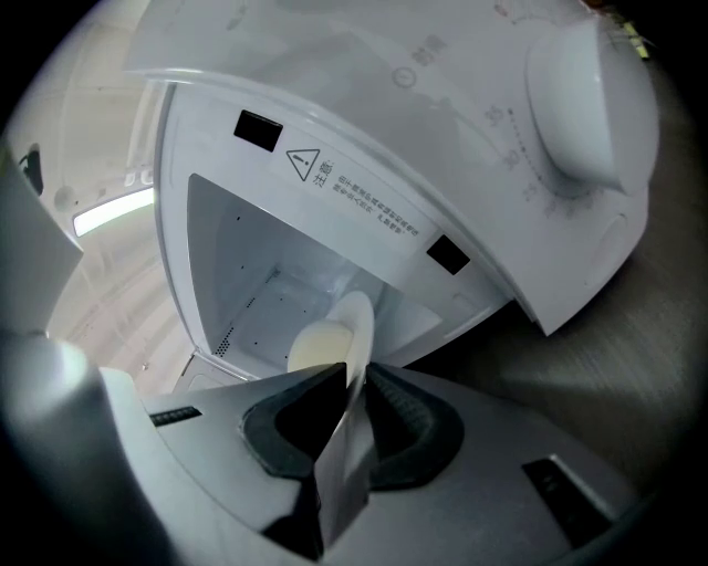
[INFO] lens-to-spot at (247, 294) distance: 0.305 m
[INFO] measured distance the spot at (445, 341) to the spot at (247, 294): 0.347 m
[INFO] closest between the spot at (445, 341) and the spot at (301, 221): The spot at (301, 221)
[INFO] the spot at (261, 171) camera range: 0.059 m
